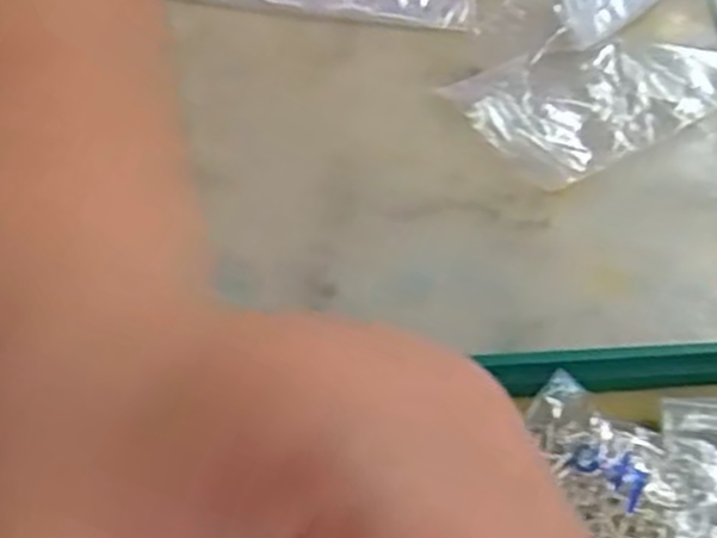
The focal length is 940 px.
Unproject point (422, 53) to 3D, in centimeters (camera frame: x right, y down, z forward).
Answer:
(2.4, -8.0, 34.9)

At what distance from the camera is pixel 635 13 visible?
361mm

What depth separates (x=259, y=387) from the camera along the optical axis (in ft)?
0.32

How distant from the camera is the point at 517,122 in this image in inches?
12.73

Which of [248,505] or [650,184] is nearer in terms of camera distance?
[248,505]

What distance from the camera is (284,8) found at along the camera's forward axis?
0.35 m

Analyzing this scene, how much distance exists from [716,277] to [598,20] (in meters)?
0.11

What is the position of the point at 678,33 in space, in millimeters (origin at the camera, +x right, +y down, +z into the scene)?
(124, -91, 365)

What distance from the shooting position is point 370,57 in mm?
345

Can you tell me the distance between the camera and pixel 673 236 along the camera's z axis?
30.2cm

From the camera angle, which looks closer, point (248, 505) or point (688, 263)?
point (248, 505)

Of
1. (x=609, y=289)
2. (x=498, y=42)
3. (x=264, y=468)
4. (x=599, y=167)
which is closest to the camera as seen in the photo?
(x=264, y=468)

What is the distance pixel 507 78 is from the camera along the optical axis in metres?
0.34

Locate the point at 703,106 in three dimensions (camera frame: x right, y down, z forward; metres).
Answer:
(0.123, -0.058, 0.335)

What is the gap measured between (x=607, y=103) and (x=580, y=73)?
17 millimetres

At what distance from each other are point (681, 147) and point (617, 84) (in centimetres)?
3.5

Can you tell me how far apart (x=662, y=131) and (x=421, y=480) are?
0.868 ft

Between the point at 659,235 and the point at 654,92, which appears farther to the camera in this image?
the point at 654,92

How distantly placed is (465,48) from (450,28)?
0.043ft

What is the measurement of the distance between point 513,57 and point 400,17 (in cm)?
4.7

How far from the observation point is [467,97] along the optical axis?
12.93 inches

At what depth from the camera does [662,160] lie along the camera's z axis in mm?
321

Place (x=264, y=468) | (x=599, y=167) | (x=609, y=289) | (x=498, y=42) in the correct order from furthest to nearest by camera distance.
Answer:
(x=498, y=42), (x=599, y=167), (x=609, y=289), (x=264, y=468)
